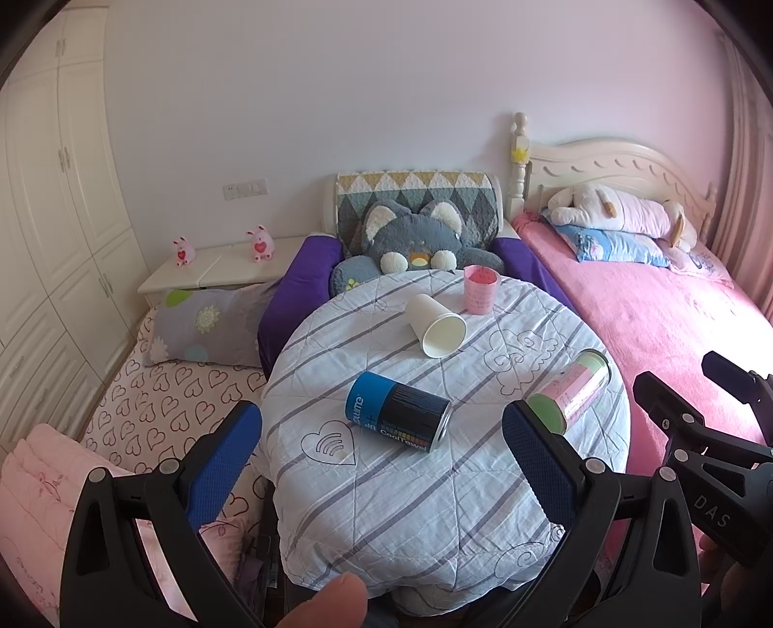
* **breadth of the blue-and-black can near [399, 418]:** 0.06 m.
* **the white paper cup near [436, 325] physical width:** 0.07 m.
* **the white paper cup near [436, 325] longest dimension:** 0.11 m.
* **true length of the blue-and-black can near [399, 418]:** 0.12 m.
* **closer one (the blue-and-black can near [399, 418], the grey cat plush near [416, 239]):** The blue-and-black can.
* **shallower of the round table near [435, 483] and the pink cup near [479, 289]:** The round table.
